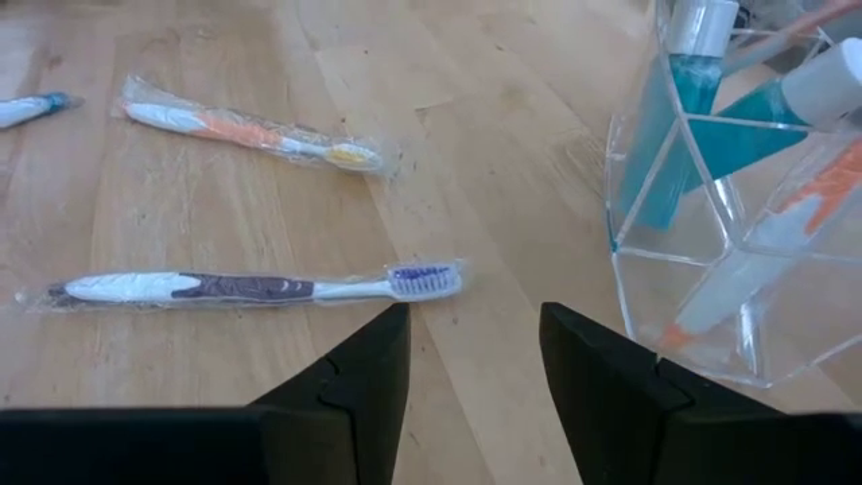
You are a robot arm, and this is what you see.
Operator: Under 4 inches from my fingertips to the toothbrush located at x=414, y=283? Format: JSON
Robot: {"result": true}
